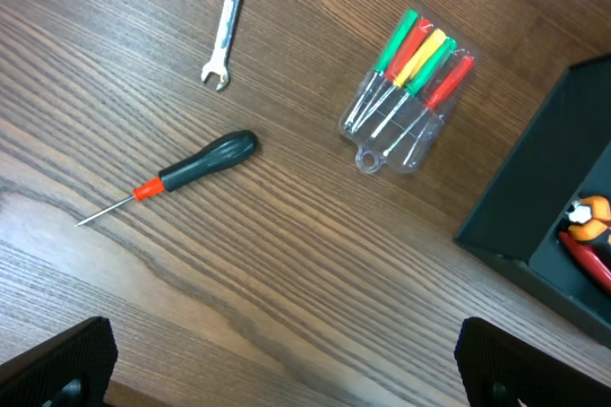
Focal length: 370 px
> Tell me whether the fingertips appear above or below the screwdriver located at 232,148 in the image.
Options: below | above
below
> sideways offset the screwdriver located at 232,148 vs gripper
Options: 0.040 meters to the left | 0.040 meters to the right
0.040 meters to the left
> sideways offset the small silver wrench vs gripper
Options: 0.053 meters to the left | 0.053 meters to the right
0.053 meters to the left
